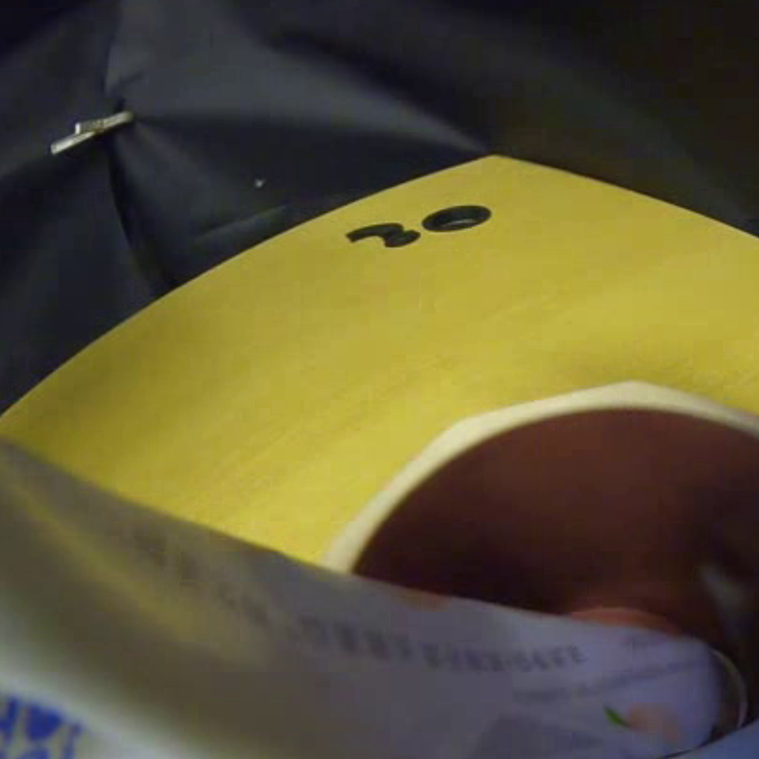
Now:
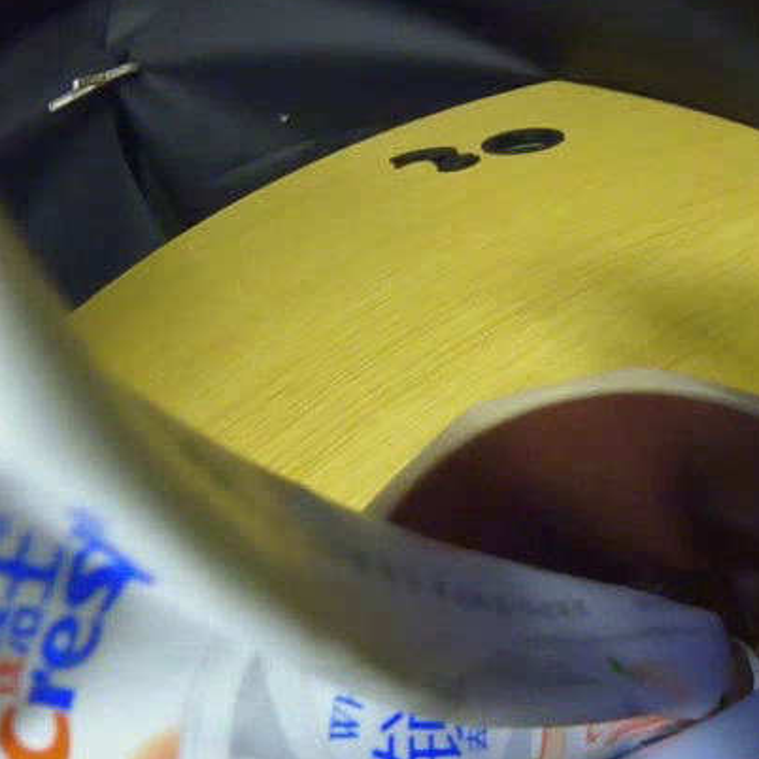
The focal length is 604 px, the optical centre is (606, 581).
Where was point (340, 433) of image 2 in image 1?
[303, 457]
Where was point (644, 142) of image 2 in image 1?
[560, 219]
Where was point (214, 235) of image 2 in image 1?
[202, 294]
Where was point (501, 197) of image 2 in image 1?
[442, 268]
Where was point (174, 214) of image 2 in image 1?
[160, 270]
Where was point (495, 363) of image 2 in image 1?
[422, 405]
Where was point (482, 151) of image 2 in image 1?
[422, 228]
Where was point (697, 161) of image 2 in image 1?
[601, 235]
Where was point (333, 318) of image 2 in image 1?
[300, 369]
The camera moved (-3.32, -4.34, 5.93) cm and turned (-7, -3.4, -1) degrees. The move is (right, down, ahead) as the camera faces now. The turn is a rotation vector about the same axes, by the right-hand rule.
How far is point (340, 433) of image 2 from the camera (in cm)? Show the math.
Same point in image 1: (303, 457)
Lens distortion: too large to triangulate
Depth ≈ 23.0 cm
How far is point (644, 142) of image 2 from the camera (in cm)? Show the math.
Same point in image 1: (560, 219)
Lens distortion: too large to triangulate
Depth ≈ 30.4 cm
